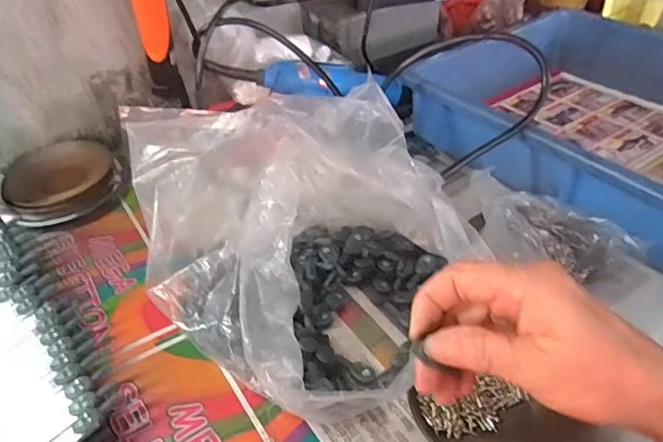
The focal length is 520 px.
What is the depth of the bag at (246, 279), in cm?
41.4
